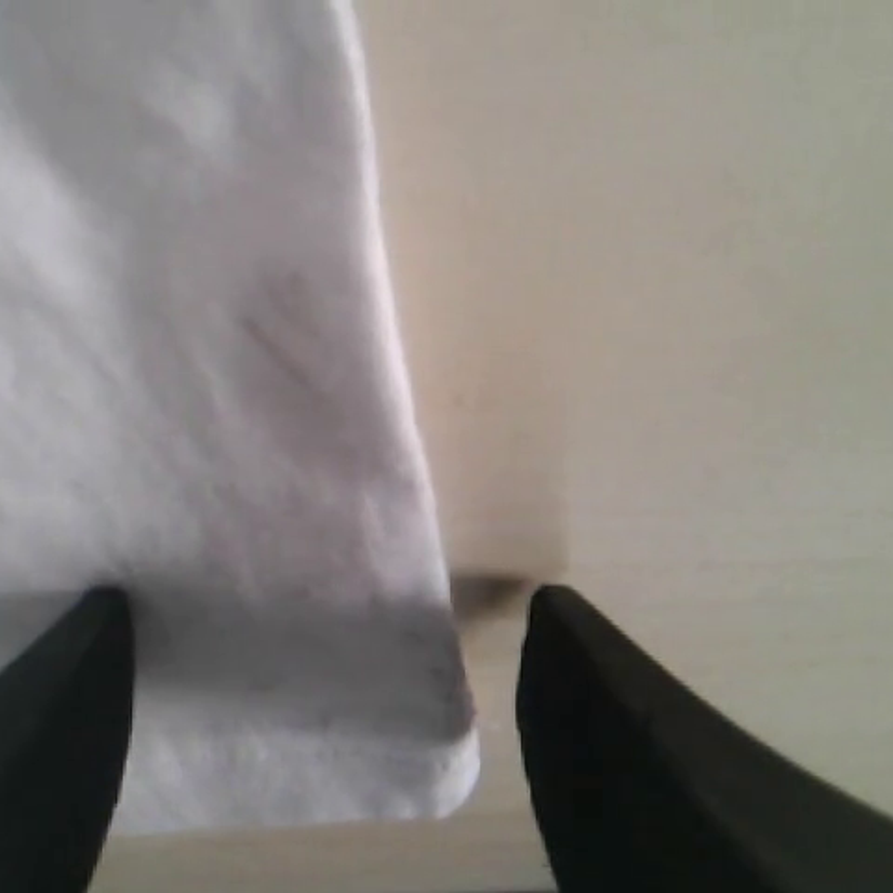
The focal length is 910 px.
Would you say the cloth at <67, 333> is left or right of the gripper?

Left.

